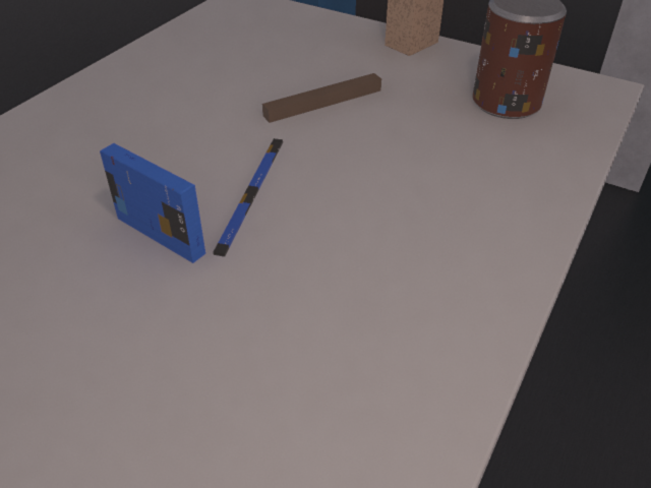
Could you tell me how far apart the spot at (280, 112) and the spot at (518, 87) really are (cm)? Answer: 24.2 cm.
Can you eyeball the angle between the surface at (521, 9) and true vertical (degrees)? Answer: 90 degrees.
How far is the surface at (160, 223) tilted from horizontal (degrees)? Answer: 90 degrees.
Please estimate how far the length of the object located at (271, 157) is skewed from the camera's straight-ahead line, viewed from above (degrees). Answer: 13 degrees.
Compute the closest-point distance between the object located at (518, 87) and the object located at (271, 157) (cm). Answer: 21.4 cm.
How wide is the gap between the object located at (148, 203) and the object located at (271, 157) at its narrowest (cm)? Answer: 0.6 cm.
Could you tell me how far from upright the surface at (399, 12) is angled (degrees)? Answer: 0 degrees.
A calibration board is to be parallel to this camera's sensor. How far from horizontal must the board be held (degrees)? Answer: 48 degrees.
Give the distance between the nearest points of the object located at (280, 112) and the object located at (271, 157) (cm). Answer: 3.5 cm.
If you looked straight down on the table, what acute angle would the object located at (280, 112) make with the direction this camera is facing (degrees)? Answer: 60 degrees.
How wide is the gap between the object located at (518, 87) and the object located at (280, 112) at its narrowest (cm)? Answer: 10.0 cm.
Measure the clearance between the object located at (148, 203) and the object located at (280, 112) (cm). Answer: 18.2 cm.
